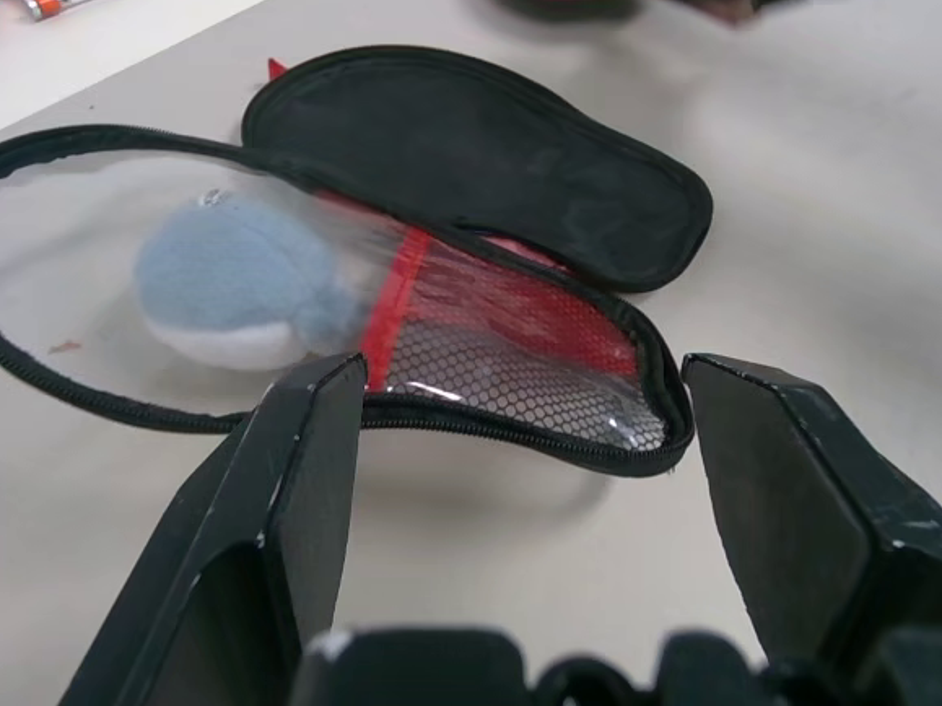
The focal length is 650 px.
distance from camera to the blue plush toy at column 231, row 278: 22.4 centimetres
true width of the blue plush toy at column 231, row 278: 8.3 centimetres
